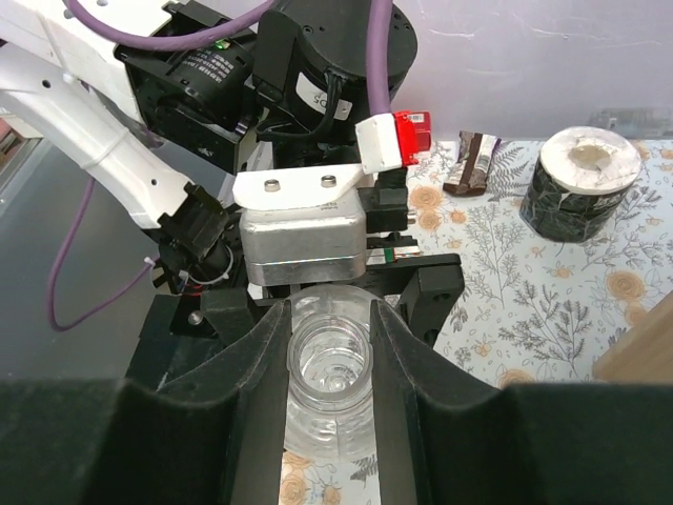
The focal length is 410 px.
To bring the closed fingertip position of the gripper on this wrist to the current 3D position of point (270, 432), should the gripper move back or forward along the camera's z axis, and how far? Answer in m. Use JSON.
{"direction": "back", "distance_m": 0.060}

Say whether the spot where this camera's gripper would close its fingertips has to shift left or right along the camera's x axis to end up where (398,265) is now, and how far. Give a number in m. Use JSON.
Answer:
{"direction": "right", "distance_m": 0.029}

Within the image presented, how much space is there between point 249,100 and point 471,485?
24.5cm

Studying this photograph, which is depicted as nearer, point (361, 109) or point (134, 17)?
point (361, 109)

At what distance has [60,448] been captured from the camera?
0.031 meters

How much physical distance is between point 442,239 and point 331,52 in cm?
40.3

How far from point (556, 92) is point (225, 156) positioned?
1.795 feet

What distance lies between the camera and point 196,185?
0.464 metres

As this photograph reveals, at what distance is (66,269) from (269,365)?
0.676 metres

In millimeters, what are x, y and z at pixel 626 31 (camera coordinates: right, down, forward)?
(366, -286, 518)

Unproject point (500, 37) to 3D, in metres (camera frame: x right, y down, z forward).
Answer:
(0.218, -0.294, 0.548)

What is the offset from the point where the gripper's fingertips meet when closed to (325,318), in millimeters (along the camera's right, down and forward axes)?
(-3, 4, 6)

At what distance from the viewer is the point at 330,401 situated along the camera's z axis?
0.499 ft

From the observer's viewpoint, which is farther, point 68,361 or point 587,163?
point 68,361

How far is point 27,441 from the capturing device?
31 mm

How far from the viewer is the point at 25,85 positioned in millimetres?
335

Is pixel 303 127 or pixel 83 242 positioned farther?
pixel 83 242

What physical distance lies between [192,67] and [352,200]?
15.5 centimetres

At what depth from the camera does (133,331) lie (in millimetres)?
550

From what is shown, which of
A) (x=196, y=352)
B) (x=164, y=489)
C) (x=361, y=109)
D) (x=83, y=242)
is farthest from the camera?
(x=83, y=242)

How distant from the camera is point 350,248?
0.449 ft

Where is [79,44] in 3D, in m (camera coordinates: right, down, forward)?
(-0.150, -0.124, 0.238)

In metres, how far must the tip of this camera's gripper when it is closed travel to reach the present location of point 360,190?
0.045

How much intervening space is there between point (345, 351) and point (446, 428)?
108mm

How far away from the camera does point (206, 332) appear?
20.76 inches

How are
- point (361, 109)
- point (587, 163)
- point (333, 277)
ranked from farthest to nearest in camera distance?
point (587, 163)
point (361, 109)
point (333, 277)

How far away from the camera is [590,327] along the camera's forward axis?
45.5 centimetres
